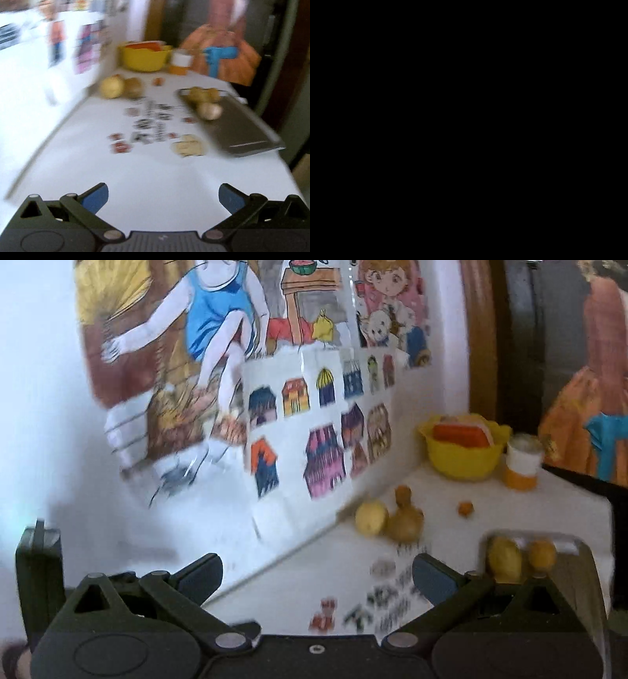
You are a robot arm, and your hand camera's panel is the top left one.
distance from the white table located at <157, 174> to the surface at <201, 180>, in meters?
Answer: 0.070 m
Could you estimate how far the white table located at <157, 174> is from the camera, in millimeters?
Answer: 251 mm
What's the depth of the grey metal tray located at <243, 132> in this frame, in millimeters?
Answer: 382 mm
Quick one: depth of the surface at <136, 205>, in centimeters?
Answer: 20.2 cm
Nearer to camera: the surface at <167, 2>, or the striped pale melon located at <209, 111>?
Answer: The striped pale melon located at <209, 111>
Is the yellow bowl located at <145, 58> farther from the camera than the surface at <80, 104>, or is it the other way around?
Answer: The yellow bowl located at <145, 58>
